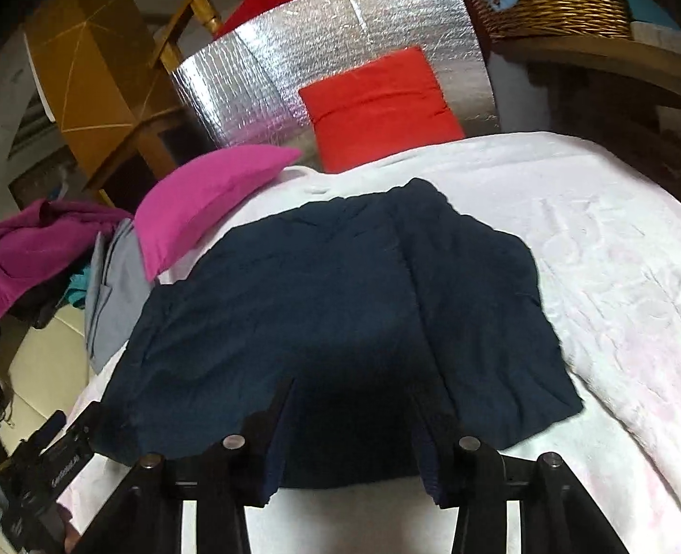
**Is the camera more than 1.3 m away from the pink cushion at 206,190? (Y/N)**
N

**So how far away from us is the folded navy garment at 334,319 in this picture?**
0.213 m

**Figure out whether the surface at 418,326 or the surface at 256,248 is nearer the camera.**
the surface at 418,326

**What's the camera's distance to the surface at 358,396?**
0.164 m

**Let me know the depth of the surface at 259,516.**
0.158 m

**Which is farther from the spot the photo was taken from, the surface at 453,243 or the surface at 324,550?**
the surface at 453,243

